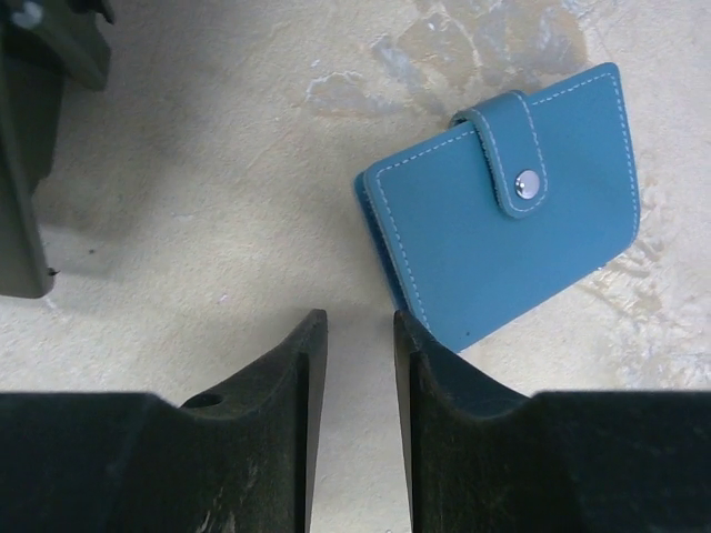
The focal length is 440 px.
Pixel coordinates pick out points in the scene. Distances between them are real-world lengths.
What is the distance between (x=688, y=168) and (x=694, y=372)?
11.6cm

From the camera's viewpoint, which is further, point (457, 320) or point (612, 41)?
point (612, 41)

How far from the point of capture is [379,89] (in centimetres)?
14.5

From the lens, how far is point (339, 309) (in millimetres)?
156

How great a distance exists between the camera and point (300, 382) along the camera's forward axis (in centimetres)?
9.3

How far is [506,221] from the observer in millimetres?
146

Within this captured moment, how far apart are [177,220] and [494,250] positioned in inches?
4.02

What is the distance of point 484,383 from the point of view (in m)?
0.08

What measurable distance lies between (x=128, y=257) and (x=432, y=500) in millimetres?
108

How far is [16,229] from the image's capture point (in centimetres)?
7.3

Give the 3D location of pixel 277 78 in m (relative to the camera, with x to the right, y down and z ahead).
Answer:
(-0.026, -0.059, 0.133)

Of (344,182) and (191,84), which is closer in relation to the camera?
(191,84)

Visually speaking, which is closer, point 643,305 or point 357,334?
point 357,334

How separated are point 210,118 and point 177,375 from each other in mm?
81

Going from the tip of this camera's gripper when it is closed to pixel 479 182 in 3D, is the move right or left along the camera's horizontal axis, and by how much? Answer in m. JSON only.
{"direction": "right", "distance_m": 0.038}

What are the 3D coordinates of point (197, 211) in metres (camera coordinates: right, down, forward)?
(-0.050, -0.019, 0.132)

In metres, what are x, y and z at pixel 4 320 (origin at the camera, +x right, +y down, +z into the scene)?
(-0.100, 0.013, 0.120)

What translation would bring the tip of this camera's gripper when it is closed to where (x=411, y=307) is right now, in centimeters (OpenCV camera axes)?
(1.7, -0.5, -0.9)

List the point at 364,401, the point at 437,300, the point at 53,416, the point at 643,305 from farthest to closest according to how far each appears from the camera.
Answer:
the point at 643,305 → the point at 364,401 → the point at 437,300 → the point at 53,416

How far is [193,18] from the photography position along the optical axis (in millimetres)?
121

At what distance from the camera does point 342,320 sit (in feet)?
0.52

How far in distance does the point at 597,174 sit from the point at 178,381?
0.524 feet

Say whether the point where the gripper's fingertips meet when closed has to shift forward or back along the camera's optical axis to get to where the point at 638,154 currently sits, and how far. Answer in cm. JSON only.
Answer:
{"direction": "forward", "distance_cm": 4.4}

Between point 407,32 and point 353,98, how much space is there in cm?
2.9

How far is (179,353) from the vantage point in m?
0.14

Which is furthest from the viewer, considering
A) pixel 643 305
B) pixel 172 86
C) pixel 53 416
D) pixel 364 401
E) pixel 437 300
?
pixel 643 305

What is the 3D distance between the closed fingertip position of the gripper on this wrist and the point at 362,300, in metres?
0.01
